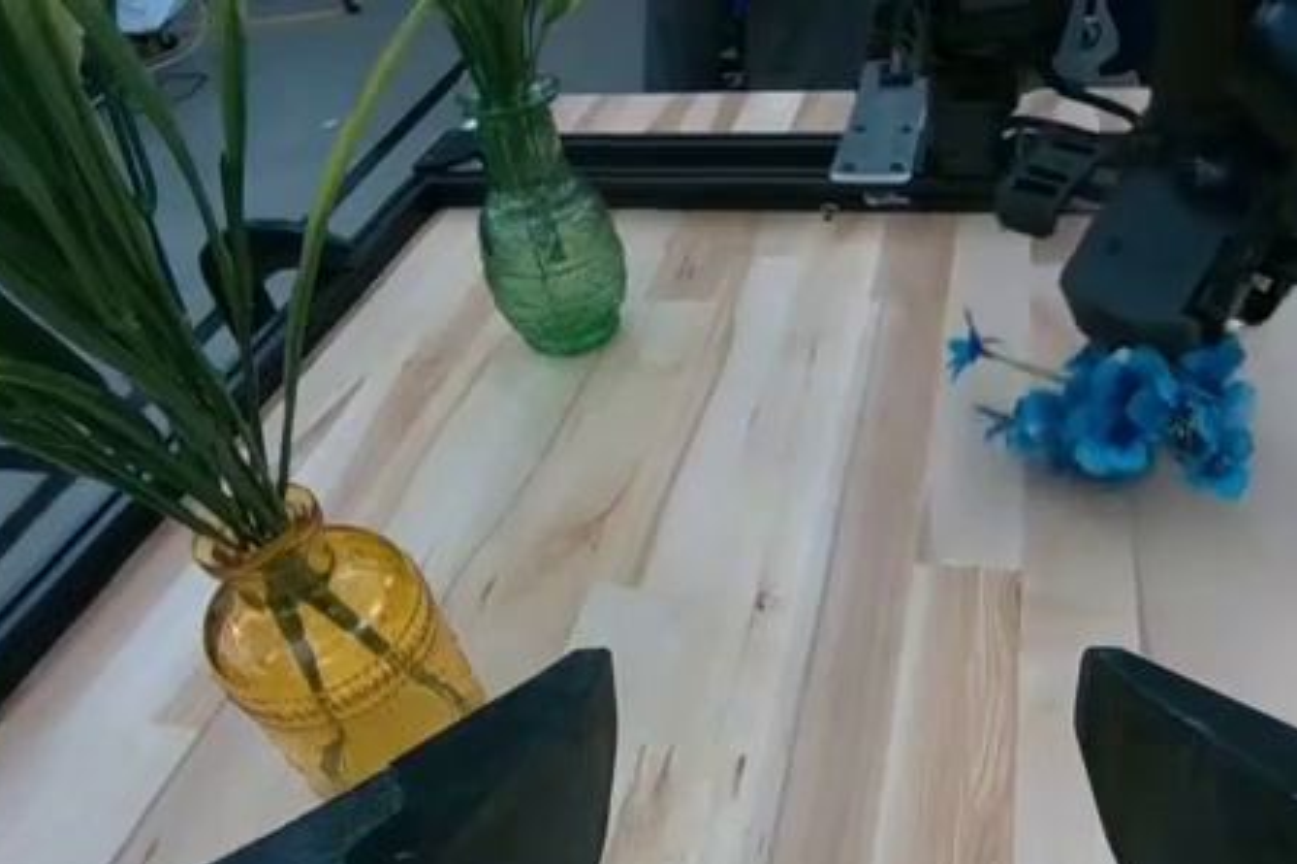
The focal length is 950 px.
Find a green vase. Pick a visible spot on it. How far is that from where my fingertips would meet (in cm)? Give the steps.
Where the fingertips would meet: at (847, 697), depth: about 11.0 cm
Green vase: at (553, 257), depth: about 47.8 cm
Ahead = object depth - fingertip depth = 47.8 - 11.0 = 36.8 cm
Right of the fingertips: about -11.5 cm
Down from the fingertips: about -15.9 cm
Straight-line distance = sqrt(ahead^2 + right^2 + down^2) = sqrt(36.8^2 + (-11.5)^2 + (-15.9)^2) = 41.7 cm
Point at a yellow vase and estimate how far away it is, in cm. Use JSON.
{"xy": [332, 650], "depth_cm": 27.2}
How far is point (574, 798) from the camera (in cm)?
9.0
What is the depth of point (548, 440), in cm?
47.1
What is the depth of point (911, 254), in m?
0.56
